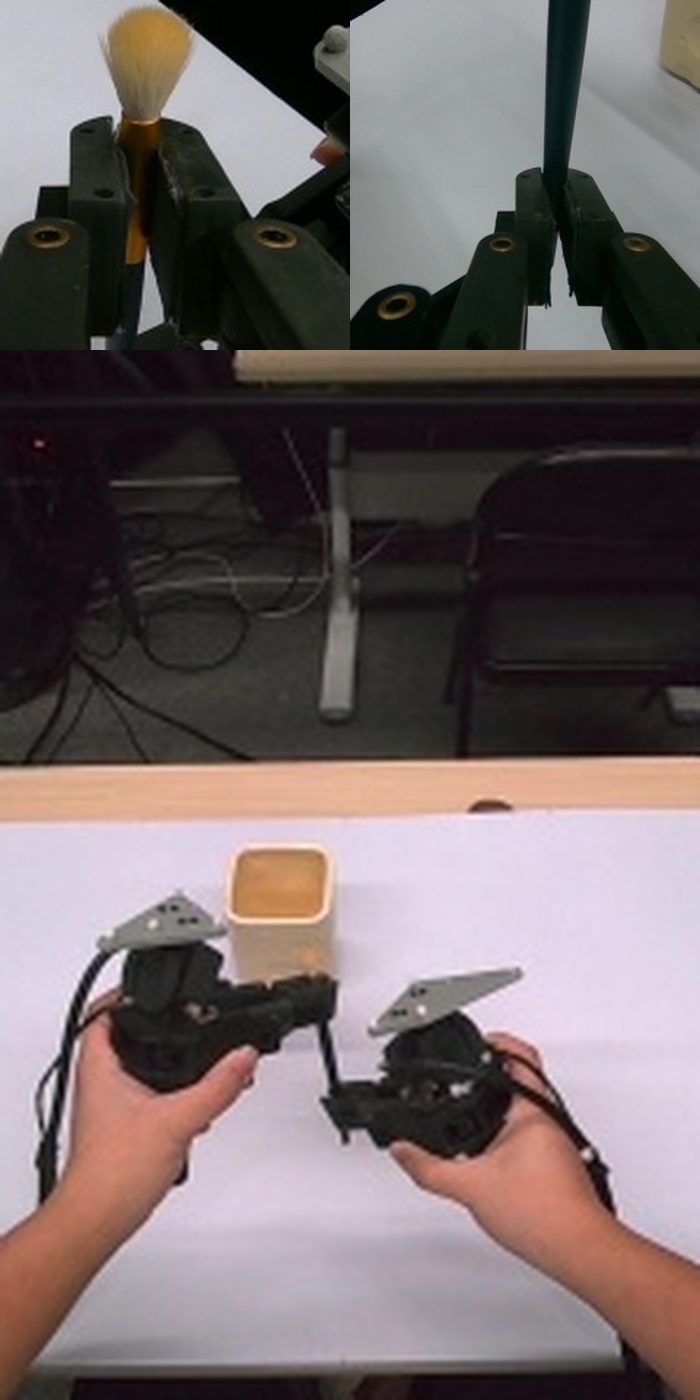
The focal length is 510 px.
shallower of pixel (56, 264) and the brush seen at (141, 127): pixel (56, 264)
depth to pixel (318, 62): 4.9 inches
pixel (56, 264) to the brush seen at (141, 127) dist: 1.7 inches
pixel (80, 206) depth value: 3.1 inches
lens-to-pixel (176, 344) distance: 6.0 inches
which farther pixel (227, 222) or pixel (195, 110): pixel (195, 110)
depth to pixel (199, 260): 3.3 inches
